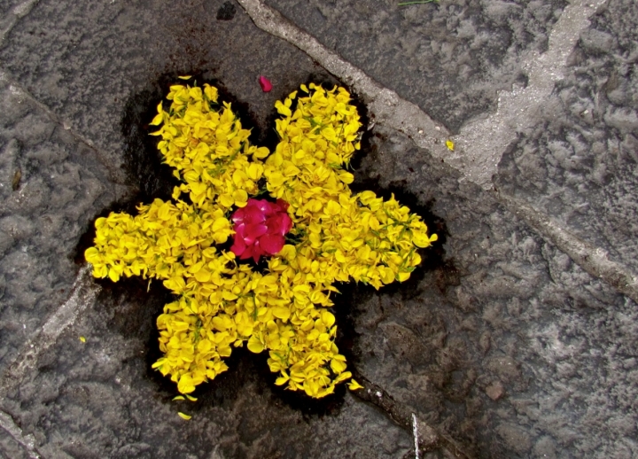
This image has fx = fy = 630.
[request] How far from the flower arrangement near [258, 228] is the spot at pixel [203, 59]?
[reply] 23.3 cm
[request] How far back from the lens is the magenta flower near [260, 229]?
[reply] 76.6 cm
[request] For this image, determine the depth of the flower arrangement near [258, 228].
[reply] 76.7 cm
